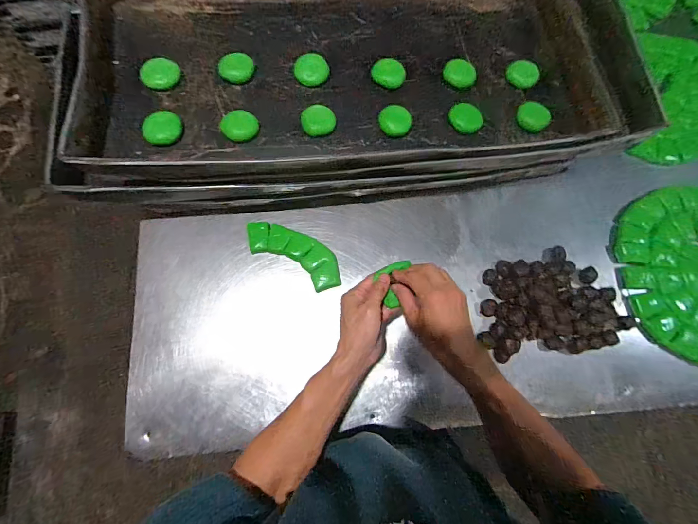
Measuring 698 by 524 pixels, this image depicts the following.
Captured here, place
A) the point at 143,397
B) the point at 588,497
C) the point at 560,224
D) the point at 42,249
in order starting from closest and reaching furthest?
the point at 588,497 → the point at 42,249 → the point at 143,397 → the point at 560,224

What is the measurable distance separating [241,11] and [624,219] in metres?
0.783

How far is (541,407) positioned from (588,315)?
0.568ft

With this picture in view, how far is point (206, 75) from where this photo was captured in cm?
54.9

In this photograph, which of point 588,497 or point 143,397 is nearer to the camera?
point 588,497

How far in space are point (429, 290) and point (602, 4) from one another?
2.028 feet

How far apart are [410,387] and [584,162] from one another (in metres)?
0.504

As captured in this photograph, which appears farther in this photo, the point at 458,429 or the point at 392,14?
the point at 392,14

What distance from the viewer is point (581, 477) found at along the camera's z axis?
0.340m

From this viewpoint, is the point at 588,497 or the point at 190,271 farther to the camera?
the point at 190,271

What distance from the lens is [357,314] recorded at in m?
0.412

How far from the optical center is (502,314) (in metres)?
0.571

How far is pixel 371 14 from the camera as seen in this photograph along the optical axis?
582 millimetres

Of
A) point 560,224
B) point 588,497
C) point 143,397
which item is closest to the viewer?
point 588,497

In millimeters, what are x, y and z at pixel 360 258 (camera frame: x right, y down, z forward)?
(20, -6, 603)

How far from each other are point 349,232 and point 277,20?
390 mm

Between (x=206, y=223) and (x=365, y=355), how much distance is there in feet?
1.242

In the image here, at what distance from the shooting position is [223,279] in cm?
58.8

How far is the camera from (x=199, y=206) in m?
0.568

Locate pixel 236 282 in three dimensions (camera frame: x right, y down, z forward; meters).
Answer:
(-0.200, 0.037, 0.588)

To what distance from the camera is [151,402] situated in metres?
0.536

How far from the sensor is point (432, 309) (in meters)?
0.373

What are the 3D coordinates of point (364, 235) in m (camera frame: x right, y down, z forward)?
(0.029, -0.048, 0.608)
